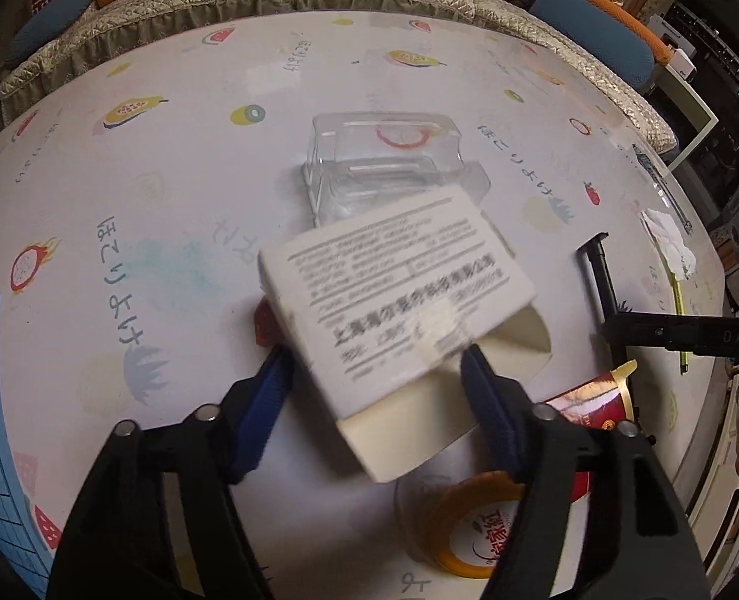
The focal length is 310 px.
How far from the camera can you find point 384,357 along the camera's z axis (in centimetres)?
9.1

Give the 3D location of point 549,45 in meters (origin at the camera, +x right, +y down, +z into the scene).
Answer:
(0.607, -0.844, 0.632)

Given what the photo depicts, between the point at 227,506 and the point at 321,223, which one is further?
the point at 321,223

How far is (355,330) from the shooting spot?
0.092 m

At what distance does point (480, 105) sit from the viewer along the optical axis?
23.2cm

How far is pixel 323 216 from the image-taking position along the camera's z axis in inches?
5.99

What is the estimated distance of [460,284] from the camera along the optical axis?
103 mm

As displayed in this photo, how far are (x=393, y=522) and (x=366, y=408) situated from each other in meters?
0.066

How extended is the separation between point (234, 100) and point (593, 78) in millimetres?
1045

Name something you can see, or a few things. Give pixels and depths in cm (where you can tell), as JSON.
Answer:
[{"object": "fruit-print table", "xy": [174, 176], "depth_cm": 14.4}, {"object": "red carton", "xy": [596, 401], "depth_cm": 10.3}, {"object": "orange-lidded cup", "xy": [470, 526], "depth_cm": 8.9}, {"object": "clear plastic blister pack", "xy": [390, 161]}, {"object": "white printed cardboard box", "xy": [401, 291], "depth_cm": 9.9}]

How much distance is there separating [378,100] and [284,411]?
21.9 centimetres

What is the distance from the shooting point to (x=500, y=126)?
0.733 ft

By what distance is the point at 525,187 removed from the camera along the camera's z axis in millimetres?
196

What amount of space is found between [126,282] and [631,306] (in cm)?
33.2

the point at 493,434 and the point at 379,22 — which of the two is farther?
the point at 379,22

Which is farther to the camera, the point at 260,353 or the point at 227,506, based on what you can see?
the point at 260,353

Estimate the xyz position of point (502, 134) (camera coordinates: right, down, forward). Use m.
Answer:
(0.114, -0.139, 0.219)

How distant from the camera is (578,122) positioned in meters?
0.286
